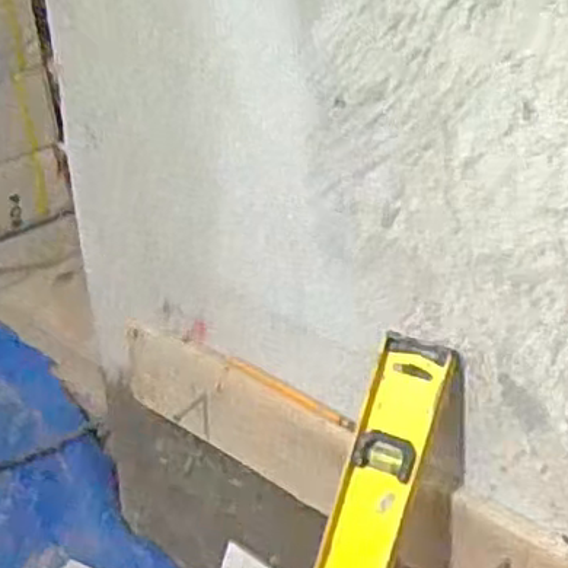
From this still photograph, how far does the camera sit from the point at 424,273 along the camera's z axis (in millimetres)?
642

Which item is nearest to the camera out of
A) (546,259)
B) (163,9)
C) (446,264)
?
(546,259)

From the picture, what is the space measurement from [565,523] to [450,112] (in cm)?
30.1

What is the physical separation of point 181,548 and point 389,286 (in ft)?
1.78

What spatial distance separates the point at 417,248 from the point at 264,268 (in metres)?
0.17

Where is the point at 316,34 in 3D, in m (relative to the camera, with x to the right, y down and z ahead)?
(0.022, -0.171, 0.629)

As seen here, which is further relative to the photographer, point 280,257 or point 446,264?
point 280,257

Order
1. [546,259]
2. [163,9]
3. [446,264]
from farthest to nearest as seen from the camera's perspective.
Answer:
[163,9], [446,264], [546,259]

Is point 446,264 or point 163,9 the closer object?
point 446,264

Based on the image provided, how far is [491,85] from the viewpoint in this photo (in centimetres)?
55.0

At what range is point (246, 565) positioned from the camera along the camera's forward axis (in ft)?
3.19

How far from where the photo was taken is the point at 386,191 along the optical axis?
2.095ft

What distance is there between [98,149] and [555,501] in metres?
0.51

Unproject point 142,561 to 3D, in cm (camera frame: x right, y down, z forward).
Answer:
(-17.7, 34.6, 109.6)

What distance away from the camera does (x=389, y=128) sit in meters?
0.61

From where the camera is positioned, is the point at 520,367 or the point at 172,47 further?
the point at 172,47

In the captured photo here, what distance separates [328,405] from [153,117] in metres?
0.29

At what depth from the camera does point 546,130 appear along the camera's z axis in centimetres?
53.8

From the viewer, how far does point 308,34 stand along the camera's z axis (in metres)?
0.63

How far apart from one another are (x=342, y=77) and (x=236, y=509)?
51.1 cm

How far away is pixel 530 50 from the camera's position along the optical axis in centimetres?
52.6

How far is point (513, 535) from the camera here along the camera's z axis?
2.141 feet

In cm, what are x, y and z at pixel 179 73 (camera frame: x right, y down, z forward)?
(-8.5, -17.1, 74.3)
